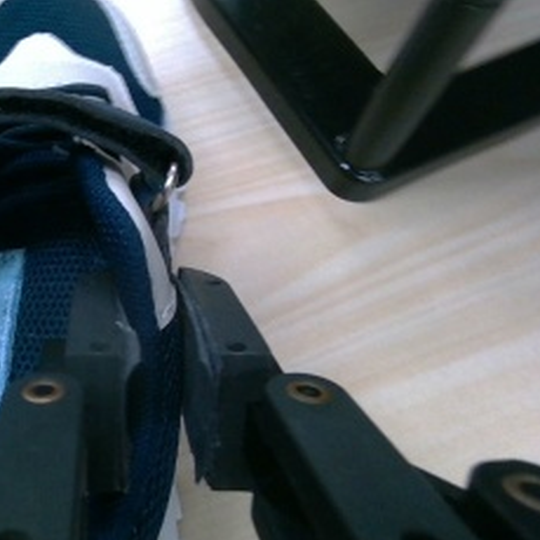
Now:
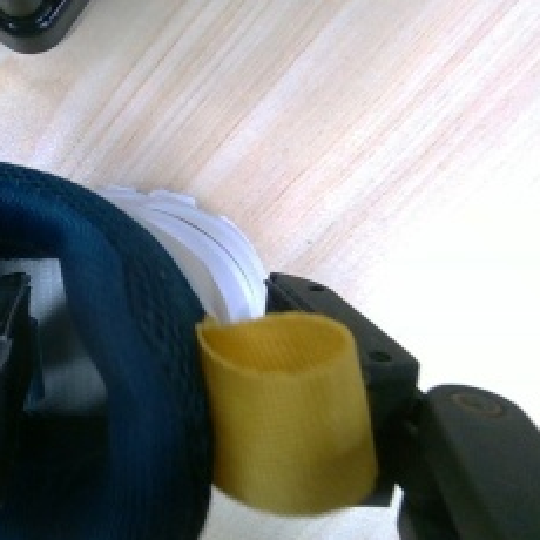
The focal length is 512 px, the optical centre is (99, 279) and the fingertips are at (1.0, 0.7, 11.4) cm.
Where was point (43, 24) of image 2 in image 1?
[362, 177]
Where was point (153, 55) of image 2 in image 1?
[451, 246]
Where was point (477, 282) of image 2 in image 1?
out of view
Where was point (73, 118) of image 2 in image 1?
[359, 260]
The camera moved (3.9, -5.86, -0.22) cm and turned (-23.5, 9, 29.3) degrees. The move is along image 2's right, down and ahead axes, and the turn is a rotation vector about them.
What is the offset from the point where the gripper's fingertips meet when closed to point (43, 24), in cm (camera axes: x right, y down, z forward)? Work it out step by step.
Match in image 1: (362, 177)
Lens distortion: small
With the camera's turn undone = (362, 177) rotated by (23.5, -9, -29.3) degrees = (165, -180)
Disparity in y = -180 − 24 = -204 px
Pixels from centre = -180 − 279 = -459 px
Depth = (focal length × move down − pixels from centre × move ahead) ÷ disparity = (512 × (-5.86) − (-459) × (-0.22)) ÷ (-204) = (-3000.32 − 100.98) ÷ (-204) = -3101.3 ÷ (-204) = 15.2 cm
Right of the camera = (x − centre x) × depth ÷ focal length = (43 − 99) × 15.2 ÷ 512 = -1.7 cm
Down from the camera = (y − centre y) × depth ÷ focal length = (24 − 279) × 15.2 ÷ 512 = -7.6 cm
Offset = (right, down, depth) − fingertips = (-1.7, -7.6, 15.2) − (1.0, 0.7, 11.4) = (-2.7, -8.3, 3.8) cm
Between the fingers? no
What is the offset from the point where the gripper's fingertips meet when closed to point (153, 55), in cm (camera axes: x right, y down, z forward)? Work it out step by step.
Match in image 1: (451, 246)
Lens distortion: small
With the camera's turn undone = (451, 246) rotated by (23.5, -9, -29.3) degrees = (278, -137)
Disparity in y = -137 − 55 = -192 px
Pixels from centre = -137 − 279 = -416 px
Depth = (focal length × move down − pixels from centre × move ahead) ÷ disparity = (512 × (-5.86) − (-416) × (-0.22)) ÷ (-192) = (-3000.32 − 91.52) ÷ (-192) = -3091.84 ÷ (-192) = 16.1 cm
Right of the camera = (x − centre x) × depth ÷ focal length = (153 − 99) × 16.1 ÷ 512 = 1.7 cm
Down from the camera = (y − centre y) × depth ÷ focal length = (55 − 279) × 16.1 ÷ 512 = -7.0 cm
Offset = (right, down, depth) − fingertips = (1.7, -7.0, 16.1) − (1.0, 0.7, 11.4) = (0.7, -7.7, 4.7) cm
Between the fingers? no
